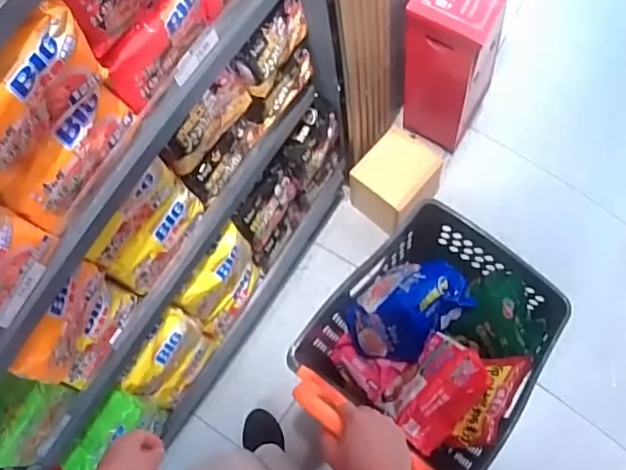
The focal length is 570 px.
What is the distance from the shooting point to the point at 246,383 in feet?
4.800

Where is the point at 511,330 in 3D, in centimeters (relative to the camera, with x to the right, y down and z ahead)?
(39.2, 16.5, 104.8)

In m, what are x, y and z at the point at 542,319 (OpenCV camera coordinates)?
(0.484, 0.151, 1.101)

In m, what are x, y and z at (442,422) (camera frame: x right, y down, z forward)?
(0.240, 0.315, 0.947)

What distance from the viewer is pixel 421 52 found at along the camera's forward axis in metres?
1.364

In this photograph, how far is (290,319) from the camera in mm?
1505

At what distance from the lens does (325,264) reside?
156.2 centimetres

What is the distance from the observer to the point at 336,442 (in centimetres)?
64.4

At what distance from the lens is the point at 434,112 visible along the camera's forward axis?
5.013 feet

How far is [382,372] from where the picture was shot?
3.444 ft

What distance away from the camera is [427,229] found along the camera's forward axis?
46.21 inches

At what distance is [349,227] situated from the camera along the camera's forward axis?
1.589 m
